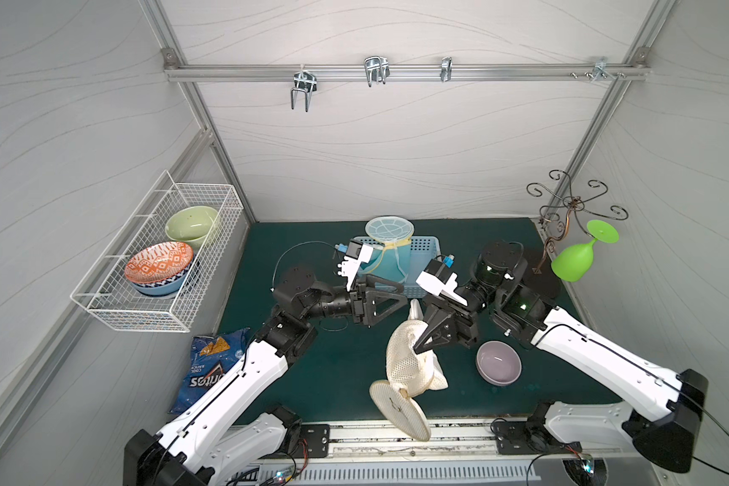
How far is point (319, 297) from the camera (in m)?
0.536
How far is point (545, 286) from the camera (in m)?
1.027
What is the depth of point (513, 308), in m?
0.515
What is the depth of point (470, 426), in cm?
78.8
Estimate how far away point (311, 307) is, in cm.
55.2
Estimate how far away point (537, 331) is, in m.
0.479
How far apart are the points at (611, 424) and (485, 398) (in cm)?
34.2
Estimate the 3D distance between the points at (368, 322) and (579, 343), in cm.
33.0
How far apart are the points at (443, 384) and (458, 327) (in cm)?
10.4
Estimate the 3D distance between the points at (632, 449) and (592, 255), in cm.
47.3
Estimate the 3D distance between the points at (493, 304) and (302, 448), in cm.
56.6
